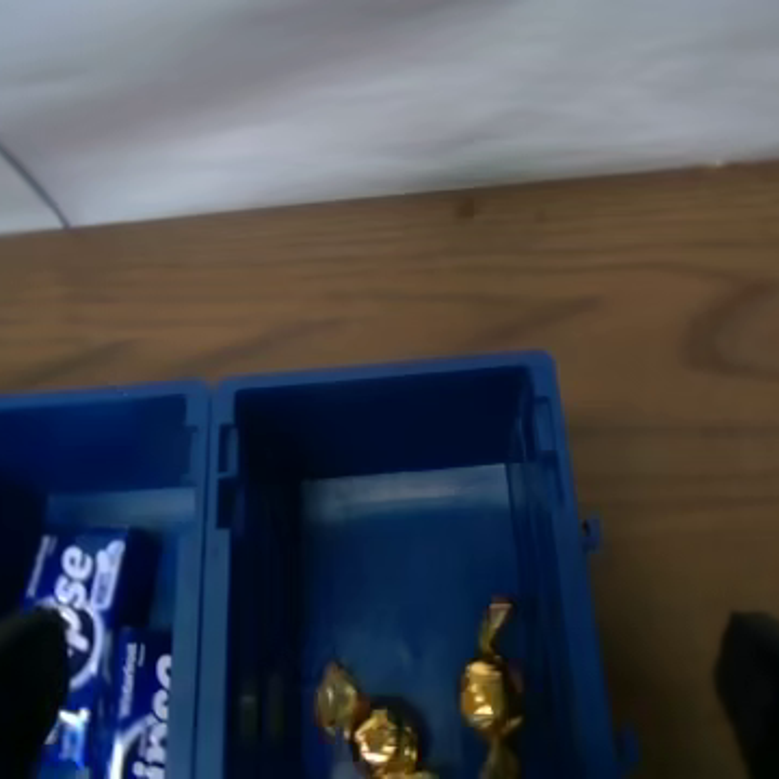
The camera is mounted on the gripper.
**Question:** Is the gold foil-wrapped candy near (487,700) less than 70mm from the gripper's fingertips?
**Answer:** no

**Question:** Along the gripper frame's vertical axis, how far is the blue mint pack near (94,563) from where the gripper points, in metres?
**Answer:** 0.089m down

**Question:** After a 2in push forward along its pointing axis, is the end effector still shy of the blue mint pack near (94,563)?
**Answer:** yes

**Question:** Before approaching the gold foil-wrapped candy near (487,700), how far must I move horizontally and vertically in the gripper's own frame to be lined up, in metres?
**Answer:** 0.027m to the right, 0.122m down

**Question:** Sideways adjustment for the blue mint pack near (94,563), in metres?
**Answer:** 0.106m to the left

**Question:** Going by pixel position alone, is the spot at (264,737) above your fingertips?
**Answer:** no

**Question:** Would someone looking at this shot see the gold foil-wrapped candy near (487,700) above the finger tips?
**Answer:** no

